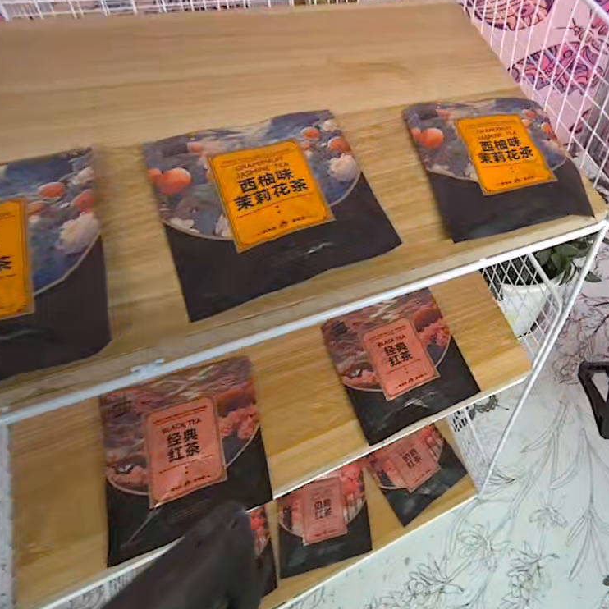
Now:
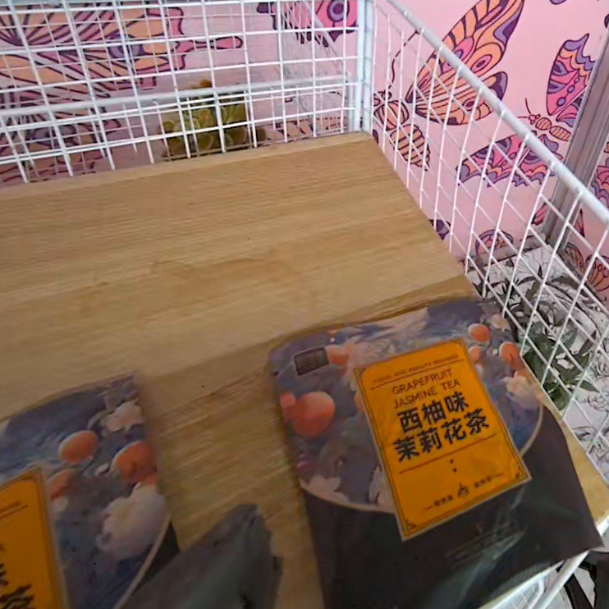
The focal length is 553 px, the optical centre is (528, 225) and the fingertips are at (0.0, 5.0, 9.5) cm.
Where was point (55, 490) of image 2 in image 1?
[304, 147]
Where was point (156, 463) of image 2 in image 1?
[349, 147]
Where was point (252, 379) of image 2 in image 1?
[394, 121]
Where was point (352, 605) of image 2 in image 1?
[457, 215]
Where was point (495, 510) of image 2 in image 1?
[535, 189]
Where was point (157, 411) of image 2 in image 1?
[345, 127]
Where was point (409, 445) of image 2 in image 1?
[486, 157]
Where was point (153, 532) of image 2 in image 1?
[354, 174]
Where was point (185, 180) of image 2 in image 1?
[337, 15]
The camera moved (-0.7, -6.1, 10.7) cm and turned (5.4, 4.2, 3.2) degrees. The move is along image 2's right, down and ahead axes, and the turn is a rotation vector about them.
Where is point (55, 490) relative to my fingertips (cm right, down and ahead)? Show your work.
In image 1: (304, 147)
Lens distortion: small, but non-square pixels can throw off triangulation
Depth by eye ~ 12.9 cm
Right of the camera ~ -11.0 cm
Down from the camera ~ 5.8 cm
Offset = (right, down, depth) - fingertips = (-11.0, 5.8, 12.9) - (0.0, 5.0, 9.5) = (-11.0, 0.8, 3.4) cm
Between the fingers? no
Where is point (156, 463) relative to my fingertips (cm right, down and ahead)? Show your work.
In image 1: (349, 147)
Lens distortion: small, but non-square pixels can throw off triangulation
Depth by eye ~ 14.0 cm
Right of the camera ~ -9.4 cm
Down from the camera ~ 5.7 cm
Offset = (right, down, depth) - fingertips = (-9.4, 5.7, 14.0) - (0.0, 5.0, 9.5) = (-9.4, 0.7, 4.5) cm
Between the fingers? no
